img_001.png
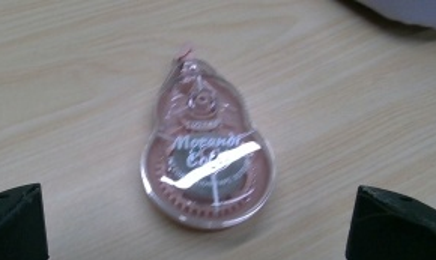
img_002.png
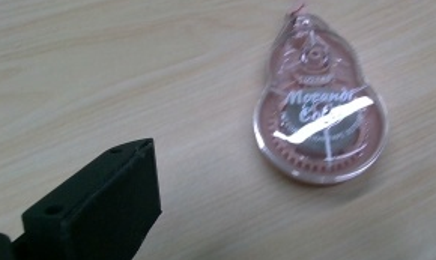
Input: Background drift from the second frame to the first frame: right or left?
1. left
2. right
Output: 1
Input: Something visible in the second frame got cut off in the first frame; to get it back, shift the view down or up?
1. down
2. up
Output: 1
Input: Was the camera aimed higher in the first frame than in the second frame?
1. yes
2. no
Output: 1
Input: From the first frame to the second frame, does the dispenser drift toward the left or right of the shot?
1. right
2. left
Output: 1
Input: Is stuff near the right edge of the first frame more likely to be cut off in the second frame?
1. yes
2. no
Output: 1
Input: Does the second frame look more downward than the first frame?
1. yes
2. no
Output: 1
